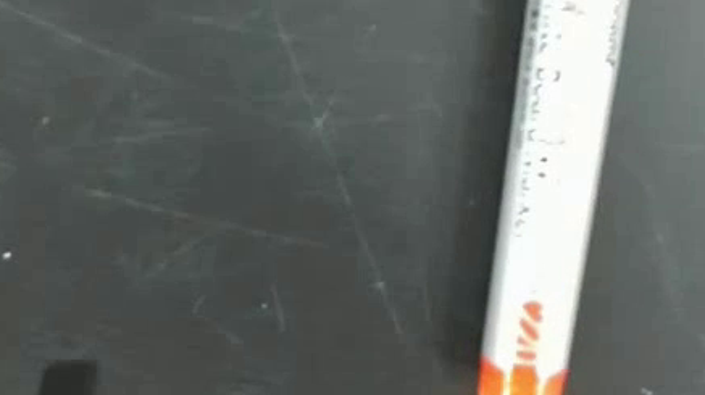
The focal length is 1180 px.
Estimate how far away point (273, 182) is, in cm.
23.5
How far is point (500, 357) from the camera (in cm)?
22.9
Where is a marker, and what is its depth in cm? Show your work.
Position in the image: (555, 174)
Edge pixels: (523, 40), (618, 56)
Span in the image = √((618 − 523)² + (56 − 40)²) = 96 px
Actual span ≈ 1.7 cm
Depth = focal length × actual span / span in the image = 1180 × 1.7 / 96 = 20.9 cm
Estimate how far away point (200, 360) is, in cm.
25.1
